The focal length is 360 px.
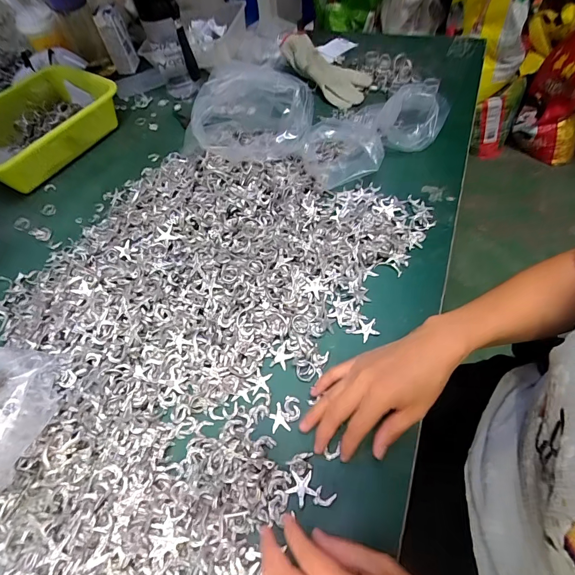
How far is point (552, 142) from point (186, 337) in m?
1.77

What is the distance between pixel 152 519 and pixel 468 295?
4.296ft

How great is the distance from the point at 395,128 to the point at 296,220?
0.857 ft

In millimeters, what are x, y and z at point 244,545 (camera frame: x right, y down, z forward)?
(-37, 222, 306)

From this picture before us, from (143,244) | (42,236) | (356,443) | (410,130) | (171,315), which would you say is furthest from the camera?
(410,130)

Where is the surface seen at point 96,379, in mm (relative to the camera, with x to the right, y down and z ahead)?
(-201, 97, 375)

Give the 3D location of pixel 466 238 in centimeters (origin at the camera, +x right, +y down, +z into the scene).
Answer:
(69.6, -18.9, 137.9)

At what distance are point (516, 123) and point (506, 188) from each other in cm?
29.4

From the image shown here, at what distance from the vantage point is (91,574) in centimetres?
28.9

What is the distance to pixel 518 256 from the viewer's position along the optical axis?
54.34 inches

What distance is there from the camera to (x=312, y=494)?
12.58 inches

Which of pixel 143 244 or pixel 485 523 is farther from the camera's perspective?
pixel 143 244

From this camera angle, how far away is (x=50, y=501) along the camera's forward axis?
1.026ft

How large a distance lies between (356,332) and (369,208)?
195 millimetres

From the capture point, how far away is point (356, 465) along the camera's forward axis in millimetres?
332

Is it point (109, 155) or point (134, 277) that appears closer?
point (134, 277)

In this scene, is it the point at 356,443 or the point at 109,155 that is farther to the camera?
the point at 109,155

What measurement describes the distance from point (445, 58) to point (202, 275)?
0.65m

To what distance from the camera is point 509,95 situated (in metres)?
1.47

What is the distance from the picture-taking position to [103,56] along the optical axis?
77.2 cm

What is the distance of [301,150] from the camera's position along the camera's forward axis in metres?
0.50

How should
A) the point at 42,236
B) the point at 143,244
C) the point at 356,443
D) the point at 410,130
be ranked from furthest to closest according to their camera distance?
the point at 410,130 > the point at 42,236 > the point at 143,244 > the point at 356,443

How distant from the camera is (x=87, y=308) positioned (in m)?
0.41
